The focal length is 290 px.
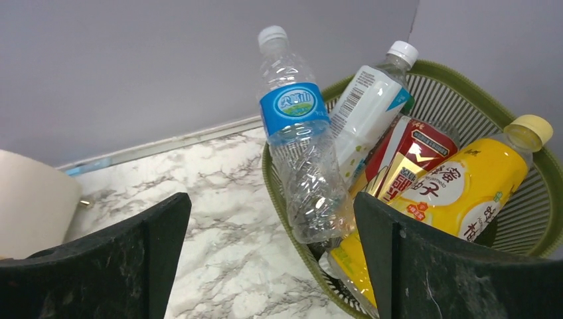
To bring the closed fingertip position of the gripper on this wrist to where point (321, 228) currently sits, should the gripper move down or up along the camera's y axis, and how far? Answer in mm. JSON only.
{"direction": "down", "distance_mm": 37}

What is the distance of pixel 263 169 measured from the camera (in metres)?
0.295

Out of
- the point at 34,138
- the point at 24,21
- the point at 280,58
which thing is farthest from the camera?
the point at 34,138

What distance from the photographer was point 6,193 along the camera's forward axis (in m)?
0.471

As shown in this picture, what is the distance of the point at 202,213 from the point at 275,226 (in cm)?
16.3

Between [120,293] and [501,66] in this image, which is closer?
[120,293]

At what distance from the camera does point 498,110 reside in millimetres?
291

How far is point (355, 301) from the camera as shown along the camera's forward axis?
0.243 meters

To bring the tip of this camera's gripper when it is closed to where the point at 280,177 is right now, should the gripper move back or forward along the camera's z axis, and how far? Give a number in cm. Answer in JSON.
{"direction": "forward", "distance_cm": 13.2}

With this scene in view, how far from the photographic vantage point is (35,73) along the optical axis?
48.6 cm

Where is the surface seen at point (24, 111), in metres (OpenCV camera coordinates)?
(-0.504, -0.096, 0.553)

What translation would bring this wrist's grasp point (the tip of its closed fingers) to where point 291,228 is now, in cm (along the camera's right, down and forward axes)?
(1.4, 4.4, 11.6)

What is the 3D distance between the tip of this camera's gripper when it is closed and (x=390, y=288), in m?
0.071

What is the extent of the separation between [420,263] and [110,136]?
0.741 meters

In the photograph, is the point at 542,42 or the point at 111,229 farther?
the point at 542,42

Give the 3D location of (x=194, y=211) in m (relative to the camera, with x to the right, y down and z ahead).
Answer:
(-0.193, 0.107, 0.621)

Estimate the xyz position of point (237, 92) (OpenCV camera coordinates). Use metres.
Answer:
(-0.101, -0.149, 0.625)

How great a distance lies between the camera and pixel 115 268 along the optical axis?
0.272ft

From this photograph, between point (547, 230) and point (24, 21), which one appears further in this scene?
point (24, 21)

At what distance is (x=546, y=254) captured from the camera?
0.755 feet

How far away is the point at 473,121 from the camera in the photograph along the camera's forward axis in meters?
0.322

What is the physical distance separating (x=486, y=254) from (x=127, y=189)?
73.6cm

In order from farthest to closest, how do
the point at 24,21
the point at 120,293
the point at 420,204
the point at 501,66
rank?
the point at 24,21 → the point at 501,66 → the point at 420,204 → the point at 120,293

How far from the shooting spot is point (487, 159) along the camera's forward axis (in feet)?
0.759

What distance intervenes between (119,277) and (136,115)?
2.028ft

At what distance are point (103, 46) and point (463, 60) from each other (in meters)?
0.582

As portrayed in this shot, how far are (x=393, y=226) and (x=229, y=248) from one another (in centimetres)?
52.2
